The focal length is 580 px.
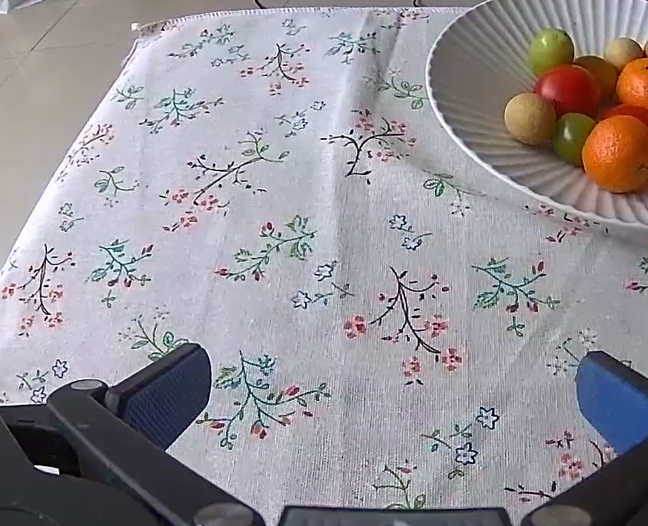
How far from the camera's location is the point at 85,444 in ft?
0.26

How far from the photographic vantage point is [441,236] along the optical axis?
27.2cm

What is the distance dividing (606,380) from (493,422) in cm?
11.0

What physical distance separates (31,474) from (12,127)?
1083 millimetres

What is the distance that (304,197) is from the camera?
298mm

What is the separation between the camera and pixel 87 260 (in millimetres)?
294

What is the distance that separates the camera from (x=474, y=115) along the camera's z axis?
27.2cm

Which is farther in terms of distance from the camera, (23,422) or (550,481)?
(550,481)

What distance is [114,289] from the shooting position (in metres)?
0.28

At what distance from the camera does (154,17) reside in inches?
43.00

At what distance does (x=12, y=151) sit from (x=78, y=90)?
0.17 meters

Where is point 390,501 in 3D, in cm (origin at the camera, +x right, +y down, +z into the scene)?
(2.3, 9.1, 20.4)

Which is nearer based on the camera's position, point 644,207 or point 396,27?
point 644,207

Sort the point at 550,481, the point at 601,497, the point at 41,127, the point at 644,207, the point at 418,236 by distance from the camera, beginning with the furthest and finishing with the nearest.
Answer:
the point at 41,127, the point at 418,236, the point at 644,207, the point at 550,481, the point at 601,497

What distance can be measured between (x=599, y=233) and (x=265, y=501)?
7.64 inches

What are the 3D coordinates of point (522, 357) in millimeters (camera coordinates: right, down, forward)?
(83, 41, 230)

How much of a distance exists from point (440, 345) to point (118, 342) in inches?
5.87

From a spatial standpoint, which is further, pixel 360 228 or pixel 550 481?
pixel 360 228

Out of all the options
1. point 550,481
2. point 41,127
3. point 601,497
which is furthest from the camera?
point 41,127

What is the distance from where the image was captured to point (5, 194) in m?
0.85

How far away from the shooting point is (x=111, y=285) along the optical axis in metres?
0.28

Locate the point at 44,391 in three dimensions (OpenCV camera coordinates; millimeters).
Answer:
(-136, 63, 249)

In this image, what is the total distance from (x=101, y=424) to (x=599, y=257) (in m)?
0.23
